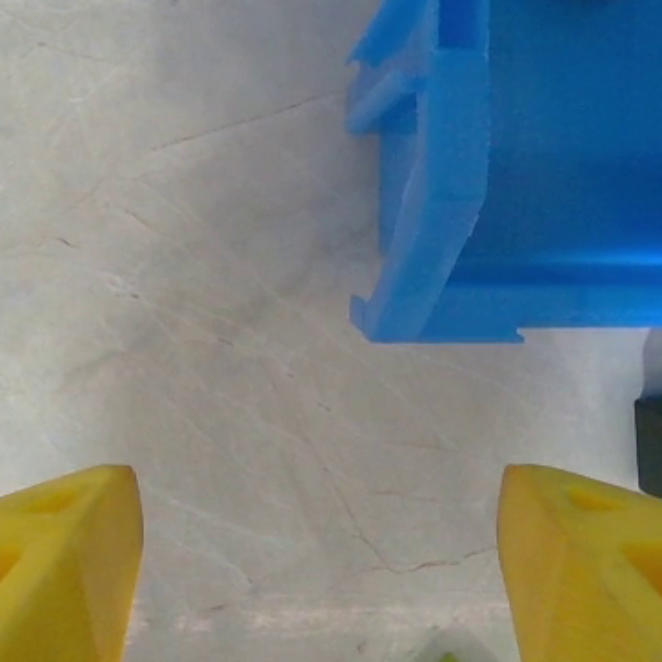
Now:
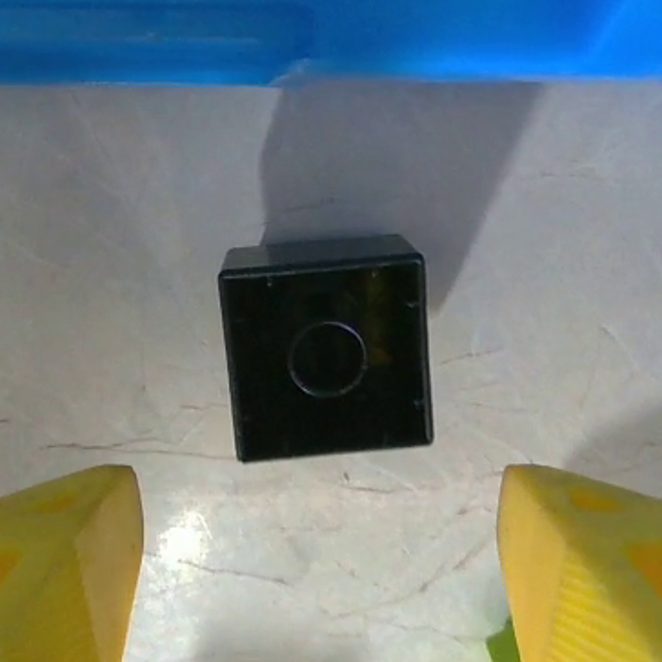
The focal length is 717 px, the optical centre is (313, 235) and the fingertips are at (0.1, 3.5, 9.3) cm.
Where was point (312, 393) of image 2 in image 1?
out of view
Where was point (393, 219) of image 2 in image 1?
out of view
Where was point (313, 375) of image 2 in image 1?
out of view
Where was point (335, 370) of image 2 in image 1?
out of view
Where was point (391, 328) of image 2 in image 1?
out of view
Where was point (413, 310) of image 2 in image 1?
out of view
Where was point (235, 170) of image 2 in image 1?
[630, 355]
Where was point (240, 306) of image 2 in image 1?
out of view
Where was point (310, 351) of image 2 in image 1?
out of view
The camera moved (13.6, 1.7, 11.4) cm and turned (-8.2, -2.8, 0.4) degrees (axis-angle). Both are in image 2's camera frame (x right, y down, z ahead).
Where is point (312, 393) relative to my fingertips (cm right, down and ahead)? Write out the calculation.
In image 1: out of view, so can't triangulate
Estimated depth ≈ 11.4 cm
Right of the camera = (x - centre x) · depth / focal length = (312 - 313) · 11.4 / 717 = 0.0 cm
Down from the camera = (y - centre y) · depth / focal length = (393 - 235) · 11.4 / 717 = 2.5 cm
Offset = (right, down, depth) - fingertips = (0.0, 2.5, 11.4) - (0.1, 3.5, 9.3) = (-0.1, -1.0, 2.1) cm
Between the fingers? no
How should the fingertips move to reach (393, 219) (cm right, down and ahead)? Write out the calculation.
In image 1: out of view, so can't triangulate
Estimated depth ≈ 13.2 cm
Right of the camera = (x - centre x) · depth / focal length = (393 - 313) · 13.2 / 717 = 1.5 cm
Down from the camera = (y - centre y) · depth / focal length = (219 - 235) · 13.2 / 717 = -0.3 cm
Offset = (right, down, depth) - fingertips = (1.5, -0.3, 13.2) - (0.1, 3.5, 9.3) = (1.4, -3.8, 3.9) cm
Between the fingers? no
